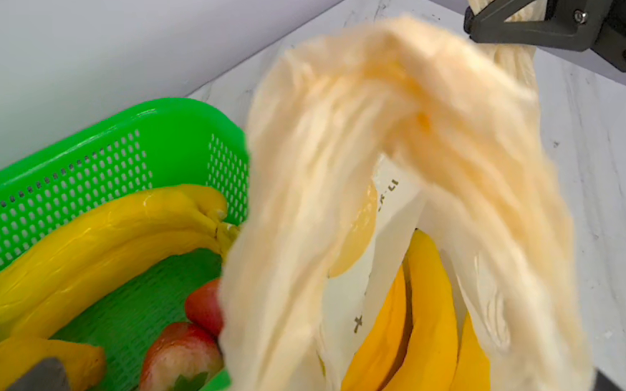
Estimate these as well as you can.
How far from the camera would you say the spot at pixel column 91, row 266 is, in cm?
About 42.5 centimeters
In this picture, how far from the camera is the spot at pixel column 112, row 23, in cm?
About 51.3 centimeters
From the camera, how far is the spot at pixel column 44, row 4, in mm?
About 448 millimeters
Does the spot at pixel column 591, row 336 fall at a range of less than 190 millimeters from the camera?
No
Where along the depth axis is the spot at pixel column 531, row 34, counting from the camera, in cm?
About 25.3 centimeters
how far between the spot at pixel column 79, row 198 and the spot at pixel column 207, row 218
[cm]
About 13.7 centimeters
